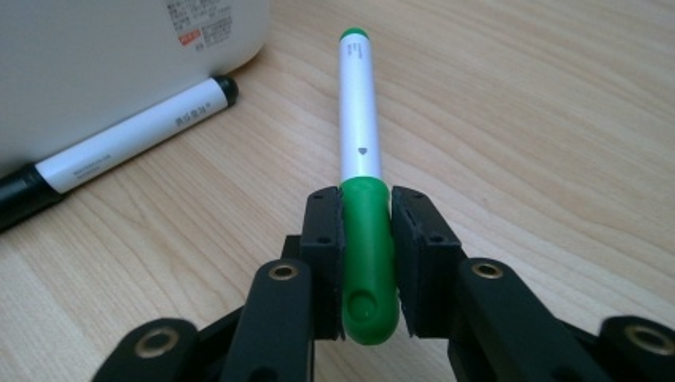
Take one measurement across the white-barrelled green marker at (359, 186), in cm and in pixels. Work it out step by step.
Actual span ≈ 1.4 cm
Edge pixels: (340, 187), (385, 186)
Span in pixels = √((385 − 340)² + (187 − 186)²) = 45 px
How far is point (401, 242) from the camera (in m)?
0.088
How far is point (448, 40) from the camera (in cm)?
21.3
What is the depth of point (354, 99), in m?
0.138
